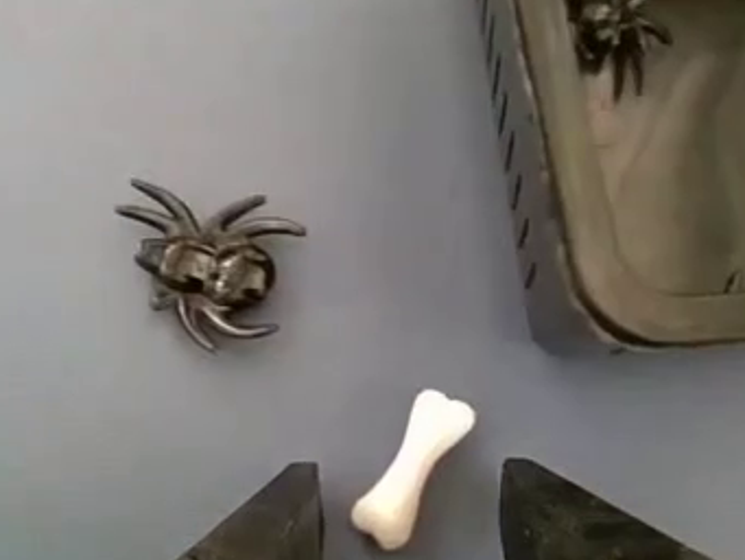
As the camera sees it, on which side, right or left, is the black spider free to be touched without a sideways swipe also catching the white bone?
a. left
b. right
a
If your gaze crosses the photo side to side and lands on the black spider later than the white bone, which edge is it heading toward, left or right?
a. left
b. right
a
